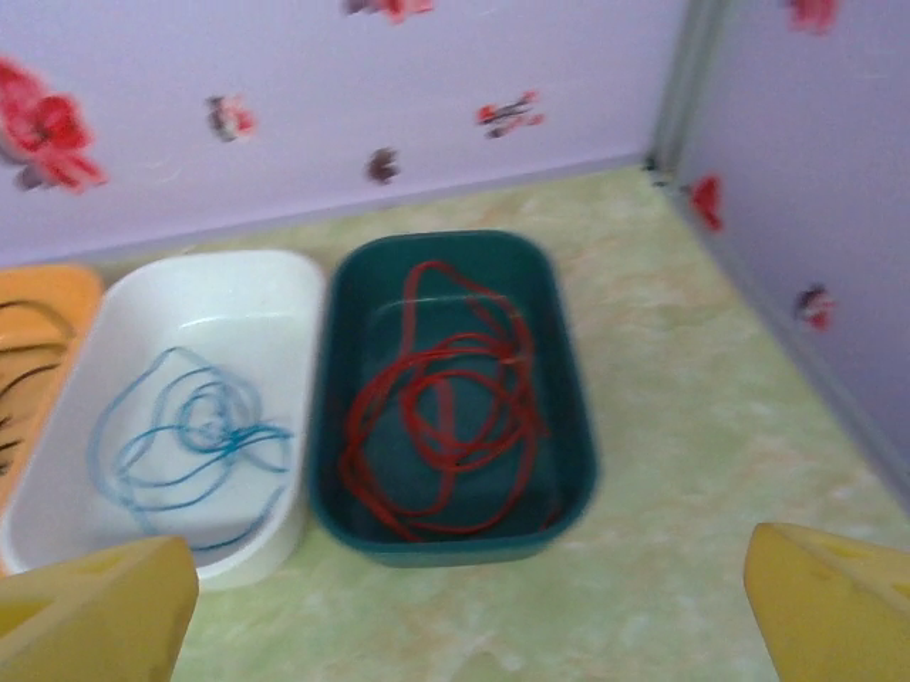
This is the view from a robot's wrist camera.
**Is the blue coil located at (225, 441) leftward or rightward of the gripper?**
Left.

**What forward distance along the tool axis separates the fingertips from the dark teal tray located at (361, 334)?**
The dark teal tray located at (361, 334): 33.3 cm.

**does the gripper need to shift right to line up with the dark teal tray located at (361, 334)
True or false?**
false

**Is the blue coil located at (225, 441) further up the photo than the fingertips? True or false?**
True.

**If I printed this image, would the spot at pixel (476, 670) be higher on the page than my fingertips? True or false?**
False.

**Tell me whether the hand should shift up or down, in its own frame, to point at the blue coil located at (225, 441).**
To aim directly at the blue coil located at (225, 441), the end effector must shift, in its own frame, down.

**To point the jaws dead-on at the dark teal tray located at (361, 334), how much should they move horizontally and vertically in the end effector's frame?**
Shift 7.9 cm to the left and 10.7 cm down.

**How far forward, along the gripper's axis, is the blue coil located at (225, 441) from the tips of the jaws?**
Roughly 25.8 cm.

